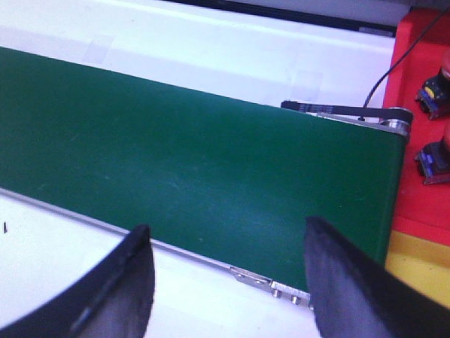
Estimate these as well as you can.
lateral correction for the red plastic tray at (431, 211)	right
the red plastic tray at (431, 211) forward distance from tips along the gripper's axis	215 millimetres
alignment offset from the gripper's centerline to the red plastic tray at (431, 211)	right by 193 millimetres, down by 110 millimetres
